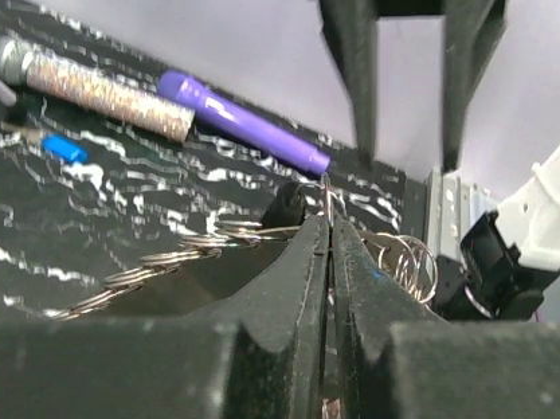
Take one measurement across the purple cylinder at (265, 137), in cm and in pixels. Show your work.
Real size ≈ 23.5 cm
Edge pixels: (160, 78), (325, 171)
Size in pixels = √((325 - 160)² + (171 - 78)²) = 189 px
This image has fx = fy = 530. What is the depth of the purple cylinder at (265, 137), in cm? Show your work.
Depth = focal length × real size / size in pixels = 530 × 23.5 / 189 = 65.9 cm
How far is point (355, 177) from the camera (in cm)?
72.1
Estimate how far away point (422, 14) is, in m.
0.215
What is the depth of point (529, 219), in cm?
46.8
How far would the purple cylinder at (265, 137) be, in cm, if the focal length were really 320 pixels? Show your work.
Depth = focal length × real size / size in pixels = 320 × 23.5 / 189 = 39.8 cm
